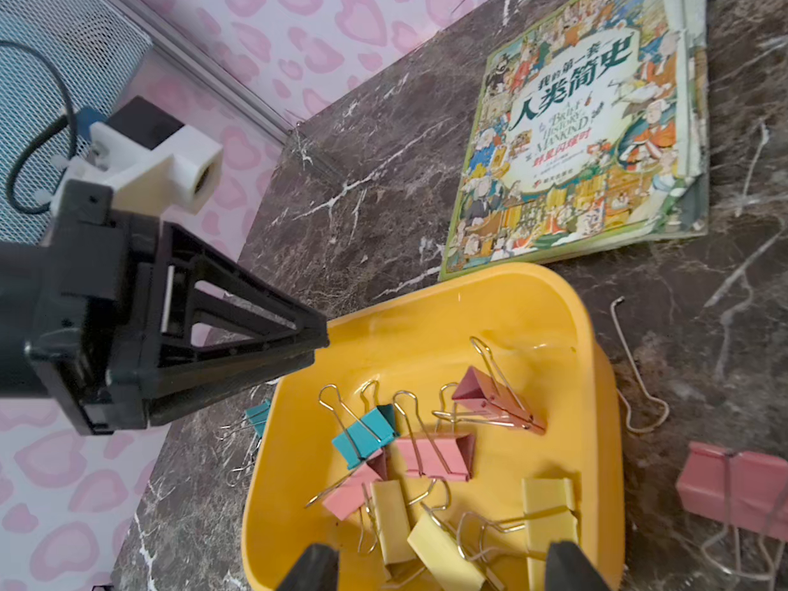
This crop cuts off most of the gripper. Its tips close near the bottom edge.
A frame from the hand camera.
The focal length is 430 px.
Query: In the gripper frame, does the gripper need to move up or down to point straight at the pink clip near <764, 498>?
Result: Down.
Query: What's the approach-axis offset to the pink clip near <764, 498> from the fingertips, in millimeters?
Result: 51 millimeters.
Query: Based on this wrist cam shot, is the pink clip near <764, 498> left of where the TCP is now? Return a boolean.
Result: False
